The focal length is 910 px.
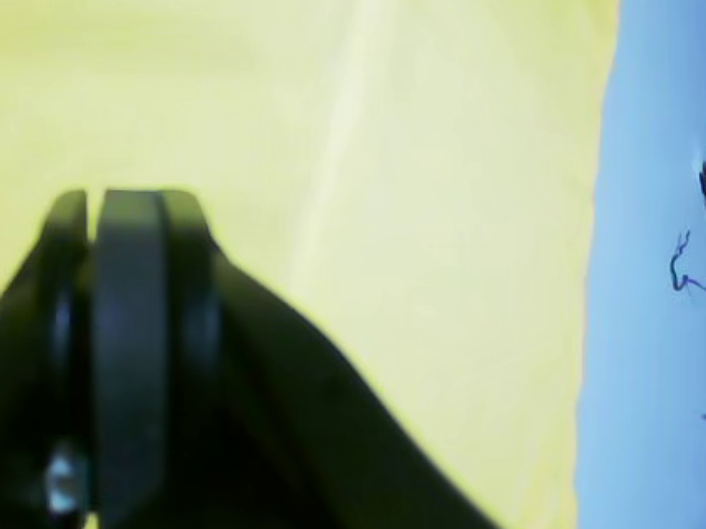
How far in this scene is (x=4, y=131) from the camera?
7.92 inches

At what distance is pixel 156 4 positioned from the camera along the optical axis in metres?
0.25

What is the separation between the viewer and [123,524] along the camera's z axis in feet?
0.30

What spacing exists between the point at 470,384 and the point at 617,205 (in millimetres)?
209

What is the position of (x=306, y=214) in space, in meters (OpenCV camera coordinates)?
(-0.017, -0.016, 0.300)

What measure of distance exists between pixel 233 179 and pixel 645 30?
0.43m

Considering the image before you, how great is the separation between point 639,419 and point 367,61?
30.8cm

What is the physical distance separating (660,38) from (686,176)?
9.2 cm

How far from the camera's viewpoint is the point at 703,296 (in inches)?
26.95

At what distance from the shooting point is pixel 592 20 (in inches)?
21.56

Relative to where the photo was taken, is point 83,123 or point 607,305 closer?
point 83,123

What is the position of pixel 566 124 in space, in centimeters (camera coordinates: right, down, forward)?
(10.3, -7.1, 50.2)

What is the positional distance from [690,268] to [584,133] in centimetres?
18.3

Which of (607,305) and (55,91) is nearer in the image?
(55,91)

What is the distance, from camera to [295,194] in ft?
0.97

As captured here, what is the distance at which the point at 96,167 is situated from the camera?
225 millimetres

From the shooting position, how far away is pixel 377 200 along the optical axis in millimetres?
340

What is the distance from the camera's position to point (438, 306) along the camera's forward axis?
37.2 centimetres

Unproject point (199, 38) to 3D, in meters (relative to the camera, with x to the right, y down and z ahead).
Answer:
(-0.045, -0.066, 0.263)

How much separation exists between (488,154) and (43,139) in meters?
0.25
